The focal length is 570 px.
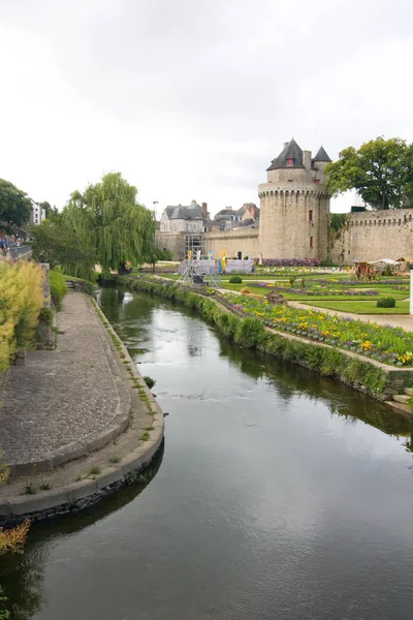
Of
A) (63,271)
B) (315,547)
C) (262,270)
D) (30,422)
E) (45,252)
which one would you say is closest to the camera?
(315,547)

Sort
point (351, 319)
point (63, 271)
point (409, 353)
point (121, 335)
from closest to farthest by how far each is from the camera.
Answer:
point (409, 353)
point (351, 319)
point (121, 335)
point (63, 271)

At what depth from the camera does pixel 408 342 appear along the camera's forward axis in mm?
13461

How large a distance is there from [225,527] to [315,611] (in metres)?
1.68

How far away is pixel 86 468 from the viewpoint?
7.33 metres

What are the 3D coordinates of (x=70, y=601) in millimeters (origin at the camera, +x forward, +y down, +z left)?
(5496, 2812, 1309)

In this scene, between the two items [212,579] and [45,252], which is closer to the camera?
[212,579]

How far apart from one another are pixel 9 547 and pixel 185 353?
12.1 metres

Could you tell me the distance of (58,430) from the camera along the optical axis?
830cm

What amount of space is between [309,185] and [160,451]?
2134 inches

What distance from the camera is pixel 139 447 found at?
27.1ft

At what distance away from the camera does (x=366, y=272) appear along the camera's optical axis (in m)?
40.8

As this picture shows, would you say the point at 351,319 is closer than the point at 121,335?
Yes

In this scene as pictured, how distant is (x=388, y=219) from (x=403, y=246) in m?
3.03

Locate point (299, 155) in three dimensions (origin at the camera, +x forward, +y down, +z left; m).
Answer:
(61.88, -16.76, -10.14)

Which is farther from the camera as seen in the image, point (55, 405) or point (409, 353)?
point (409, 353)

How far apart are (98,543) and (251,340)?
41.0 ft

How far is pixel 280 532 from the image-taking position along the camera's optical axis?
6883 millimetres

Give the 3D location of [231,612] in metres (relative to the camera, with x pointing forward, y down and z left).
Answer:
(5.43, 2.88, -0.24)

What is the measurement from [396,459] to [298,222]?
5282cm

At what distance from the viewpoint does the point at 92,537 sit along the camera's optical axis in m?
6.59

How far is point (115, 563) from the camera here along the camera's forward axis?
6125 millimetres

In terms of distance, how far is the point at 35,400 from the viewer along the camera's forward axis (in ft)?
32.3
